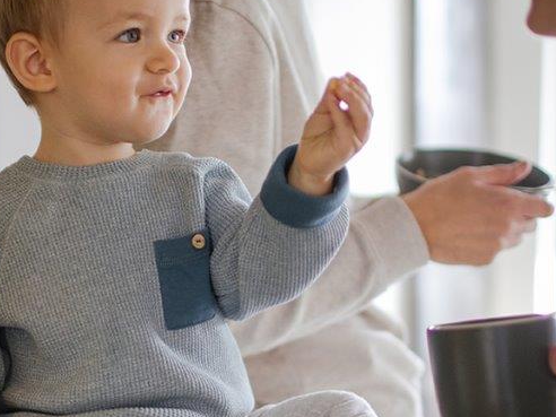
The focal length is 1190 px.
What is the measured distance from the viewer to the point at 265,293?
3.09 feet

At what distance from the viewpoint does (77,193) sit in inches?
37.7

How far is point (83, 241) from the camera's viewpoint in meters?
0.94

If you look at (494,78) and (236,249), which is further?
(494,78)

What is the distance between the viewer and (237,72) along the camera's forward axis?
1252mm

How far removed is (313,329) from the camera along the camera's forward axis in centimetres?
123

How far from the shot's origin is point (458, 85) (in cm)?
574

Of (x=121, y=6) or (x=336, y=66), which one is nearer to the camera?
(x=121, y=6)

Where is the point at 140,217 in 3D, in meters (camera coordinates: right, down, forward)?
(-0.11, 0.01, 0.96)

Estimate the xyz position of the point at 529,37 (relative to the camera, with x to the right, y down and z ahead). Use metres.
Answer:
(1.15, -0.79, 5.53)

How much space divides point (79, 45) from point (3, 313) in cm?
22

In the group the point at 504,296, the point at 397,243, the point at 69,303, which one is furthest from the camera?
the point at 504,296

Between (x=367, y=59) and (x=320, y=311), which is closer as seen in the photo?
(x=320, y=311)

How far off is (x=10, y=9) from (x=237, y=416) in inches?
15.4

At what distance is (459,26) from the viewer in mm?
5742

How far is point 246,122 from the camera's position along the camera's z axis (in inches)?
49.1

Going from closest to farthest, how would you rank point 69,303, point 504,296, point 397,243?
point 69,303, point 397,243, point 504,296

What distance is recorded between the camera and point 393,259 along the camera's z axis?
118cm

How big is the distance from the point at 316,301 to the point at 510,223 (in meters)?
0.20

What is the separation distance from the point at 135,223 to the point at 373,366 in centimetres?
48

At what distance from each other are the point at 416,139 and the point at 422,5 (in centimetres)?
66

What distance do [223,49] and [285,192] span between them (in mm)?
375

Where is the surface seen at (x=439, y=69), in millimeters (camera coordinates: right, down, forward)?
(772, -670, 5764)
